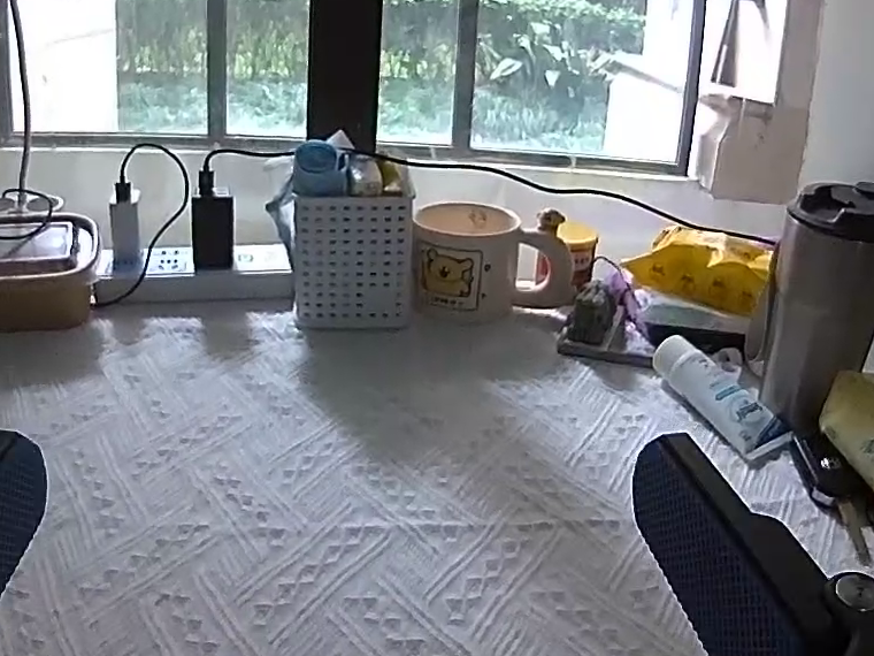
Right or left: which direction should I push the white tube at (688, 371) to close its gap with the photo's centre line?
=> left
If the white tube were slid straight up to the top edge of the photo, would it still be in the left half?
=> no
